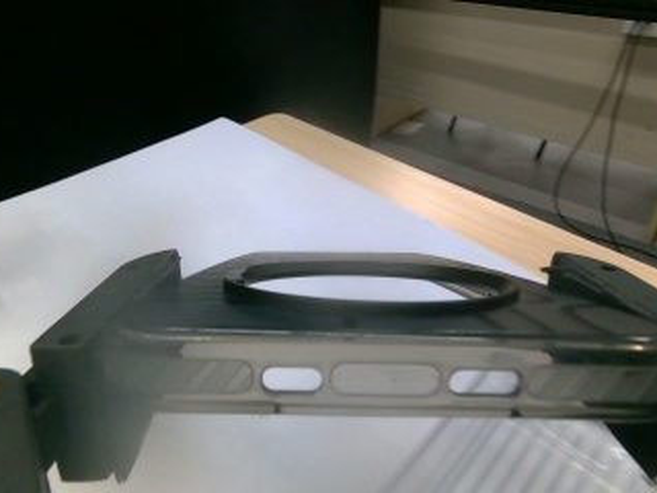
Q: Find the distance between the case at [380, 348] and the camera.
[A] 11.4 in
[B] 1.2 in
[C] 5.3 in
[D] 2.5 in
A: [D]
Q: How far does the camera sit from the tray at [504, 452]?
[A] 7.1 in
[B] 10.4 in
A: [B]
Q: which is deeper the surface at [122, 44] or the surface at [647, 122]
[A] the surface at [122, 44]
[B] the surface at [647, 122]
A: [B]
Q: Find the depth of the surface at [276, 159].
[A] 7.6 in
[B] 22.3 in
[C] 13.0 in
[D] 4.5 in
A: [B]
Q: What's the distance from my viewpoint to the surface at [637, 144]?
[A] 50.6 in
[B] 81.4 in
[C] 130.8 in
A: [A]
